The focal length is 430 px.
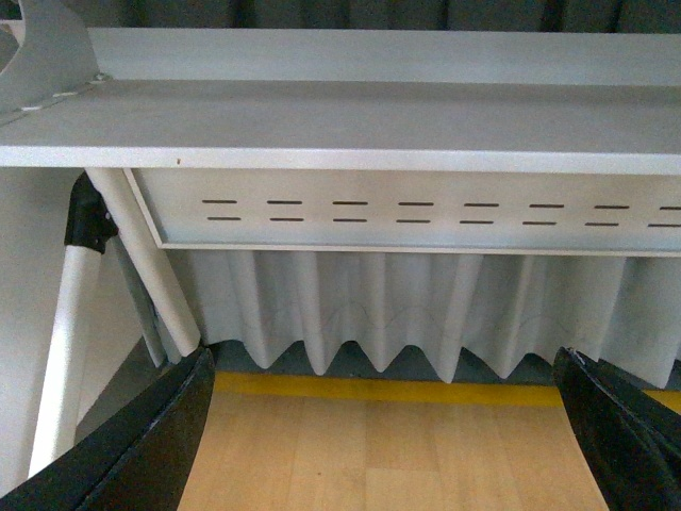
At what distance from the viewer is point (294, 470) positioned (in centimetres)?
66.5

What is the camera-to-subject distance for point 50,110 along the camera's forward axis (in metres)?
0.452

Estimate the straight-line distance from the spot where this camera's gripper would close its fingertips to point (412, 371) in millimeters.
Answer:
743

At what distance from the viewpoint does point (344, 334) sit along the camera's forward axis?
0.806 m

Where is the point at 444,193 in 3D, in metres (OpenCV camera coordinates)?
(0.132, -0.087, 0.540)

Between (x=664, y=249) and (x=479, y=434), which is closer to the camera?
(x=664, y=249)

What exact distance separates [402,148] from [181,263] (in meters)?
0.469

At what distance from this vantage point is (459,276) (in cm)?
66.0

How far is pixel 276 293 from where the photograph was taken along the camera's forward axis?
767 mm

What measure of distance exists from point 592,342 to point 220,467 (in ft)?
2.072

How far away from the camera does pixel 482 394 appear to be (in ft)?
2.522

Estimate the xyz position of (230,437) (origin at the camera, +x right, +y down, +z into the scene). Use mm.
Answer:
(-183, 292, 705)

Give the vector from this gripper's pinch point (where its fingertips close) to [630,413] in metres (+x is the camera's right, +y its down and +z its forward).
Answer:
(0.043, 0.006, -0.026)

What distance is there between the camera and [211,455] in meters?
0.681

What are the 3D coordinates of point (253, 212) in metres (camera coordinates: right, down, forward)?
(-0.115, -0.065, 0.565)

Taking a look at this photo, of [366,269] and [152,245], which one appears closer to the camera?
[152,245]

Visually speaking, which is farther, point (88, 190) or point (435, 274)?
point (435, 274)

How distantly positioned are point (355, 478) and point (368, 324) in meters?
0.251

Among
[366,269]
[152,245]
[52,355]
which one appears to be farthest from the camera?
[366,269]

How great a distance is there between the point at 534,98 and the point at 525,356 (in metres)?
0.480

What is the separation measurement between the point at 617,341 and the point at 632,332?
3.4 centimetres

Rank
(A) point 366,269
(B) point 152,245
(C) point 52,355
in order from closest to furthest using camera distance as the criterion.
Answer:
(C) point 52,355 < (B) point 152,245 < (A) point 366,269

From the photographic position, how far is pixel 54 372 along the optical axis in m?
0.460

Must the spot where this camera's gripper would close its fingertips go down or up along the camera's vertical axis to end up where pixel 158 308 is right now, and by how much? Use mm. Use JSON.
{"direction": "down", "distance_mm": 50}

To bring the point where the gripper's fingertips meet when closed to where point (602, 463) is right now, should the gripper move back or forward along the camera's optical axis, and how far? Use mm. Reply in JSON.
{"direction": "back", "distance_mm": 19}

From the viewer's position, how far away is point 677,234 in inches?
23.11

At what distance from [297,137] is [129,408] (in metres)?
0.377
